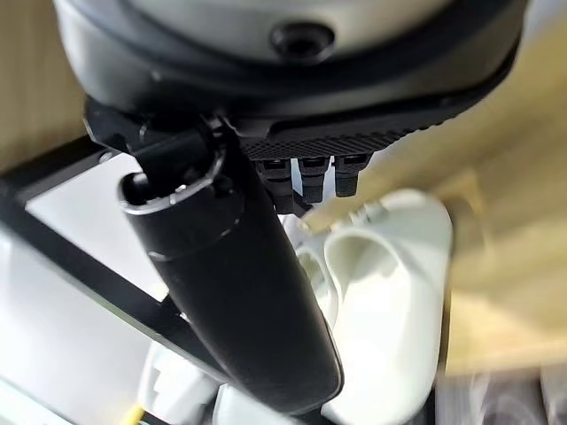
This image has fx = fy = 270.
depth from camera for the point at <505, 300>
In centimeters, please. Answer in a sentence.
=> The z-distance from the camera to the point at <505, 300> is 16.8 cm.
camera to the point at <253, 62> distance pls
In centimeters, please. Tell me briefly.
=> The point at <253, 62> is at a depth of 4.5 cm.
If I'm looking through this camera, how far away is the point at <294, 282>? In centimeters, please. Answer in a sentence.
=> The distance from the camera to the point at <294, 282> is 6.9 cm.
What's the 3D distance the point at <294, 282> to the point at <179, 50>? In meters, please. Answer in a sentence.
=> A string stretched from the point at <294, 282> to the point at <179, 50> would measure 0.054 m.
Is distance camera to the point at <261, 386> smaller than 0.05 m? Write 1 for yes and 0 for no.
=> 0
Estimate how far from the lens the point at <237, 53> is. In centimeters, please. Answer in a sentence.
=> In this image, the depth of the point at <237, 53> is roughly 4.4 cm.
